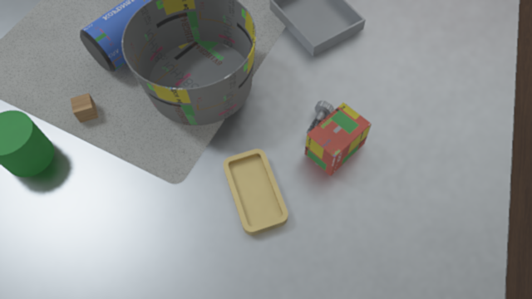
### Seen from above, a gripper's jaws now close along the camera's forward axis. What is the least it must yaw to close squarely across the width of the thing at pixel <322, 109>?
approx. 61 deg

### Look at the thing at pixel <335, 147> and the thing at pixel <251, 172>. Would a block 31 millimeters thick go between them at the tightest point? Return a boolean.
true

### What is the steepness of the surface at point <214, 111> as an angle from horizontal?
approx. 84 deg

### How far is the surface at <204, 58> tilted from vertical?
approx. 90 deg

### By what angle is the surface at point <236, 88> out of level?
approx. 84 deg

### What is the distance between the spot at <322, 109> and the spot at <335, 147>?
approx. 80 millimeters

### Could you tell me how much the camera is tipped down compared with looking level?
approx. 61 deg

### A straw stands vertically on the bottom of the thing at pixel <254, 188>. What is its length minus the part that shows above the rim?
approx. 8 millimeters

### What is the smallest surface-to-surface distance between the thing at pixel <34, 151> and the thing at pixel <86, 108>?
approx. 42 millimeters

